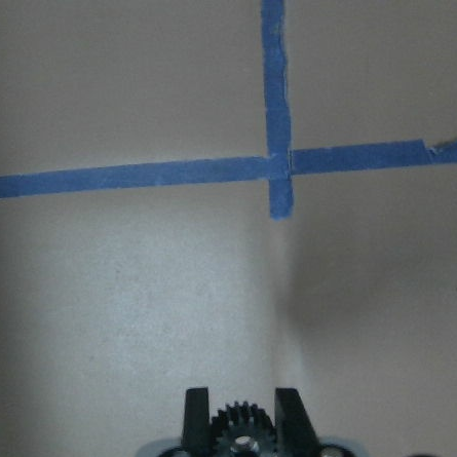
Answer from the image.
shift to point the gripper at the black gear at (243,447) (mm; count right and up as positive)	[+0, -6]
